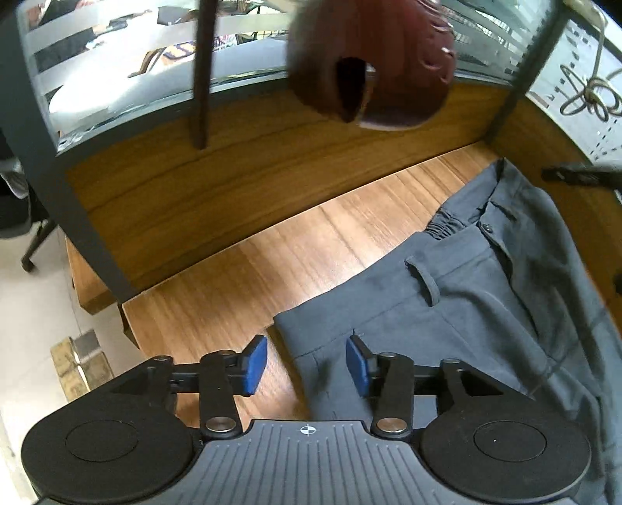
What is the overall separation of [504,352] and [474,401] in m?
0.20

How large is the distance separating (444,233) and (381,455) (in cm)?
26.5

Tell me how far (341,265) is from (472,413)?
19.3cm

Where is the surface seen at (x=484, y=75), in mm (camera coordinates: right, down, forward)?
(225, -246, 255)

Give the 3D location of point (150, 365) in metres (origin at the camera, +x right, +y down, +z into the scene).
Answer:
(-0.053, 0.033, 0.086)

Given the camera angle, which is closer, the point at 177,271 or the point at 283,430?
the point at 283,430

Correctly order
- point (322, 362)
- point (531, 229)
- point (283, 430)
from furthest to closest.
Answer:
point (531, 229)
point (322, 362)
point (283, 430)

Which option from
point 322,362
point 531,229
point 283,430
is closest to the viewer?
point 283,430

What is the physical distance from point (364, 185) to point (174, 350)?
9.36 inches

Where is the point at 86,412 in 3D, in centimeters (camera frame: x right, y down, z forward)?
(-5.6, 3.6, 5.2)

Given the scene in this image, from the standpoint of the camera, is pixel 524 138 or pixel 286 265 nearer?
pixel 286 265

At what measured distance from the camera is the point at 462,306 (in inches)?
8.97

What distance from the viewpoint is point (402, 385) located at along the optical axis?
79 millimetres

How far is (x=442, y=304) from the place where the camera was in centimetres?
22.8

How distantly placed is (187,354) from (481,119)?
1.584 feet

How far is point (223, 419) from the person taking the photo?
63mm

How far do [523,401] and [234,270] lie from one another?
21.3 centimetres

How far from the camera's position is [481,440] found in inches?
1.91

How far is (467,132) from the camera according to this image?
1.150ft

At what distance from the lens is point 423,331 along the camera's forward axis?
0.708 ft

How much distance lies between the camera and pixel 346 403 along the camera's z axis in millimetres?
175

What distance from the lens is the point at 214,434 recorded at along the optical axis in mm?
58

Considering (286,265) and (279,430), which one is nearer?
(279,430)
